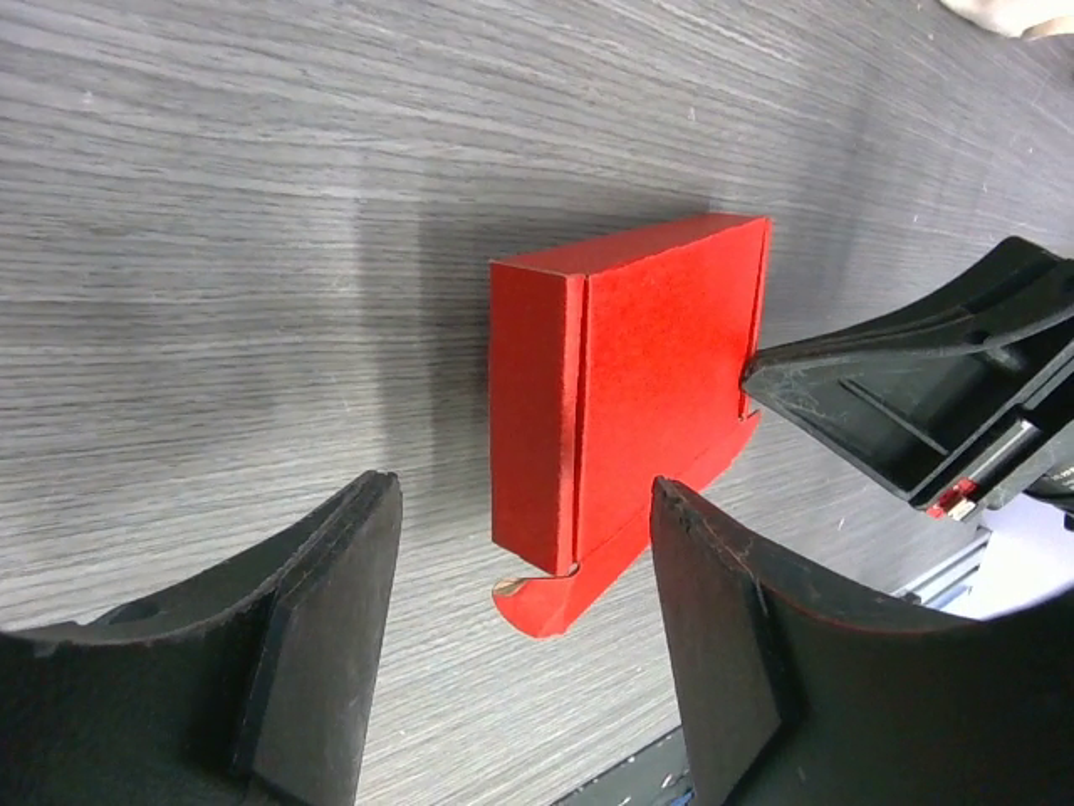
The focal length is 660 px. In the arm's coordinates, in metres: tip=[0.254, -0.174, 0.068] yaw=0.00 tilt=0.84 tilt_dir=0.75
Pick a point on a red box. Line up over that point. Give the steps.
Red box: at (625, 334)
Spot straight below the gripper: (401, 419)
Error right in the image: about 0.039 m
Error up in the image: about 0.028 m
Image right, in the arm's axes = (cos(yaw), sin(yaw)) = (cos(0.00), sin(0.00)) = (1.000, 0.000)
Image up, in the arm's axes = (-sin(yaw), cos(yaw)) = (0.000, 1.000)
Move = error right * image right + error up * image up = 0.039 * (1.000, 0.000) + 0.028 * (0.000, 1.000) = (0.039, 0.028) m
New position = tip + move = (0.254, -0.174) + (0.039, 0.028) = (0.293, -0.146) m
Distance to move = sqrt(0.039^2 + 0.028^2) = 0.048 m
Lined up before moving (within 0.02 m)? 0.048 >= 0.02, so no
